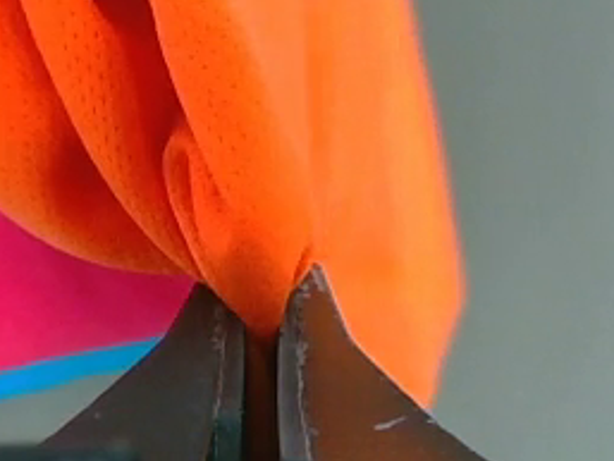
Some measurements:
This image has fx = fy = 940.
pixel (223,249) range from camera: 4.6 inches
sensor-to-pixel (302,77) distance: 5.1 inches
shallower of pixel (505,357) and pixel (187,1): pixel (187,1)
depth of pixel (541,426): 14.4 inches
